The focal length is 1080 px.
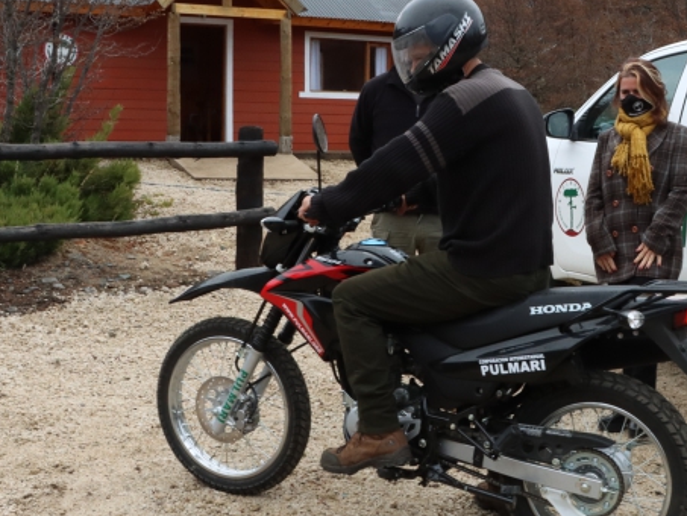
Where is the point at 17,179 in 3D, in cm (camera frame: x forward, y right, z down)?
(907, -267, -64)

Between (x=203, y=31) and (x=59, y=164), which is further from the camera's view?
(x=203, y=31)

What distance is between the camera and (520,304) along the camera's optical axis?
368cm

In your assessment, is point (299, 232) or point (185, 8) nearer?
point (299, 232)

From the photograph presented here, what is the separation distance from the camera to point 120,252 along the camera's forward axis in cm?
979

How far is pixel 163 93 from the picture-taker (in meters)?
19.3

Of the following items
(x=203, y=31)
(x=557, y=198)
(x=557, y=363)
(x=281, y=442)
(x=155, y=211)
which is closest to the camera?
(x=557, y=363)

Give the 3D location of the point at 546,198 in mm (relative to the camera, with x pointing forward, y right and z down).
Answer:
(3694, 699, -206)

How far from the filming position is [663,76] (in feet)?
20.1

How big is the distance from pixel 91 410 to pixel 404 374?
7.75 ft

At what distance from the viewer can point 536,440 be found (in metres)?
3.69

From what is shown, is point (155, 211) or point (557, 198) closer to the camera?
point (557, 198)

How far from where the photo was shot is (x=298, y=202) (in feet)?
13.5

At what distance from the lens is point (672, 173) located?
15.7 ft

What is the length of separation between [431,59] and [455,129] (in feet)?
1.03

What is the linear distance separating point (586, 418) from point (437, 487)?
1189 mm

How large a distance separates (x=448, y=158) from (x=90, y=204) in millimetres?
6541

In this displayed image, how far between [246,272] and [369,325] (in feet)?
2.36

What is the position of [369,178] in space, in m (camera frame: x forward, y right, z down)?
(3.64, 0.09, -0.27)

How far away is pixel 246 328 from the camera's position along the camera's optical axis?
4396 mm

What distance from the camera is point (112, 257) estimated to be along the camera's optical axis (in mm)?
9527

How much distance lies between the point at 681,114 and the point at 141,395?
333 cm

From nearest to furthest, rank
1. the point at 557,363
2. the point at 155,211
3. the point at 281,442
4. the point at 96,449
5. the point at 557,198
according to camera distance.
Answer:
the point at 557,363 → the point at 281,442 → the point at 96,449 → the point at 557,198 → the point at 155,211
